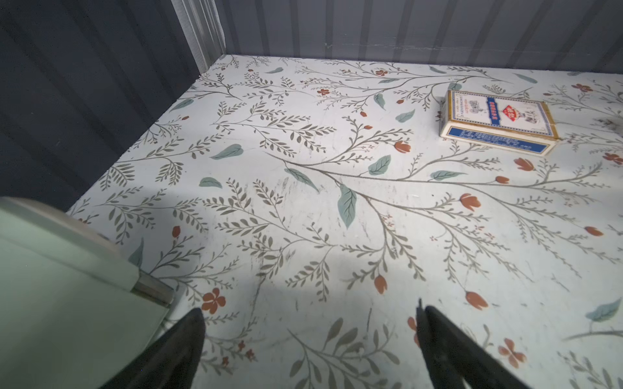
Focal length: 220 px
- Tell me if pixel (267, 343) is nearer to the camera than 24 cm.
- yes
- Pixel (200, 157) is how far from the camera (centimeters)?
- 21.8 cm
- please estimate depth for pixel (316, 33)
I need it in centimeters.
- 36.0 cm
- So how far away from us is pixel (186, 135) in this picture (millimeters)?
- 241 mm
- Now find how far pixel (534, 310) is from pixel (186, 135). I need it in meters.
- 0.319 m
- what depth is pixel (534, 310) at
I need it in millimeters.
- 129 mm
